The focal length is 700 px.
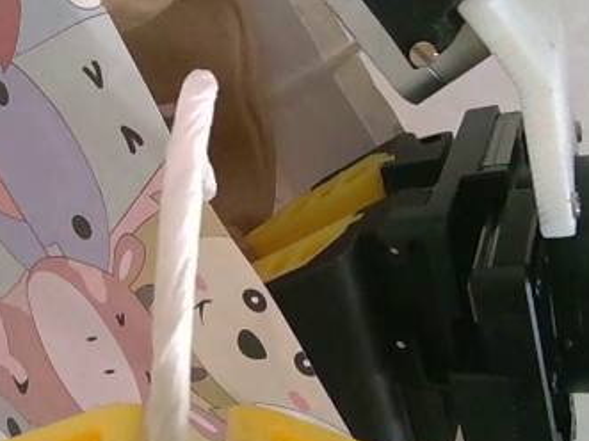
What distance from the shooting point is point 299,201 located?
0.22 meters

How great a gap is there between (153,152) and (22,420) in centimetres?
10.9

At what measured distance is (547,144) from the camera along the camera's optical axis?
145mm

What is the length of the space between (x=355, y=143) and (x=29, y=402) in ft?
0.44

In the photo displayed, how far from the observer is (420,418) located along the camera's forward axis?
0.575 feet

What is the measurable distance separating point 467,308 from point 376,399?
1.25 inches

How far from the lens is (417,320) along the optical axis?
0.16 metres

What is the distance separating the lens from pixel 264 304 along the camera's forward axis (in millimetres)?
141

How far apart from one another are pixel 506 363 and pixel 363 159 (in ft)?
0.29

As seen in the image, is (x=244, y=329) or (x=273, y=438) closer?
(x=273, y=438)

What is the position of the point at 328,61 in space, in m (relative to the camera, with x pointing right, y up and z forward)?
(0.011, 0.053, 0.236)

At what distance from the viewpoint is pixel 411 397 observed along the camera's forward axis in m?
0.17

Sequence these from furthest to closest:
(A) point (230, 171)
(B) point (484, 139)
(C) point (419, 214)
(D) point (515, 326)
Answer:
(A) point (230, 171), (B) point (484, 139), (C) point (419, 214), (D) point (515, 326)

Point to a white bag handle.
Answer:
(185, 208)

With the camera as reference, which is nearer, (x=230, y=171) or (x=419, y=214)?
(x=419, y=214)

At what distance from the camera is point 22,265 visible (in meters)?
0.17

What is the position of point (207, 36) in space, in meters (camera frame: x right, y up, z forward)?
(-0.028, 0.059, 0.223)

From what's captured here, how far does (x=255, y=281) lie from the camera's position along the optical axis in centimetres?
14.1
